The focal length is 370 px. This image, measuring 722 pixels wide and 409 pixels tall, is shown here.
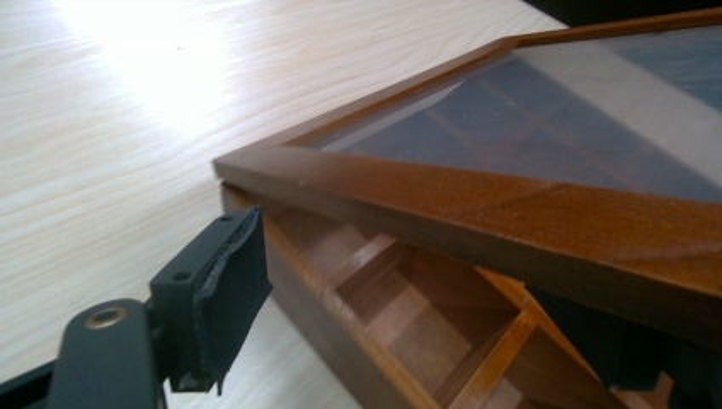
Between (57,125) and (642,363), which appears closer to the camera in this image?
(642,363)

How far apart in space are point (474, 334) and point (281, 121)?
19.3cm

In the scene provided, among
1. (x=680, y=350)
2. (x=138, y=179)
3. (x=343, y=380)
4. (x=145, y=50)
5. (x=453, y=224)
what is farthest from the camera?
(x=145, y=50)

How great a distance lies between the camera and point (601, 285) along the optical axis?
61 mm

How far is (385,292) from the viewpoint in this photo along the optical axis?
0.200m

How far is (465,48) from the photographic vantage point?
1.333 ft

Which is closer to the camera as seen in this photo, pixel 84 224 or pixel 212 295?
pixel 212 295

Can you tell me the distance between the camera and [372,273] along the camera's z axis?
20.0cm

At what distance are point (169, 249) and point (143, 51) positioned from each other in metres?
0.185

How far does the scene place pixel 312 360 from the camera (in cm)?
17.6

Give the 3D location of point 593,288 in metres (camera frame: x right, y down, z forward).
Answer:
(0.039, 0.014, 0.062)

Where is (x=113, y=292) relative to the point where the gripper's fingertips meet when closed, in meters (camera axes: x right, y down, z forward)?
(-0.129, 0.035, 0.063)

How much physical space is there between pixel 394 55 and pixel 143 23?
0.224 meters

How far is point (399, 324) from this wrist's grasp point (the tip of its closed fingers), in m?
0.095

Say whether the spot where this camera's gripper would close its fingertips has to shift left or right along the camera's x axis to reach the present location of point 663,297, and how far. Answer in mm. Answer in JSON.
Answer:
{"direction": "right", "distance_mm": 35}

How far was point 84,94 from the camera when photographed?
0.250 m

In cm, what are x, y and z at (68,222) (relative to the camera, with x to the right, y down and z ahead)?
(-15.4, 0.9, 19.3)

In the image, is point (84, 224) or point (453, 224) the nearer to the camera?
point (453, 224)

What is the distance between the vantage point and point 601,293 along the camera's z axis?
61mm

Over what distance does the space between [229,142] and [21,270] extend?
12.8 cm

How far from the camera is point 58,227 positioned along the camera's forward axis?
19.1 cm

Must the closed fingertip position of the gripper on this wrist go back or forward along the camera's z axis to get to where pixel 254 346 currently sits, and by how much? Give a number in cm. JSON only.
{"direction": "forward", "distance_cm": 6.1}

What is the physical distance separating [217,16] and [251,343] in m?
0.305

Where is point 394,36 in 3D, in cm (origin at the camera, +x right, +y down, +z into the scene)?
(3.5, -17.7, 38.9)

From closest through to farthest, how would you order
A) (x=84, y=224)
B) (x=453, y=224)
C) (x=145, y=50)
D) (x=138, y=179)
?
(x=453, y=224) → (x=84, y=224) → (x=138, y=179) → (x=145, y=50)

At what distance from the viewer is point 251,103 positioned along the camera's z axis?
0.278 m

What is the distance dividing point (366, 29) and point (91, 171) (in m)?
0.287
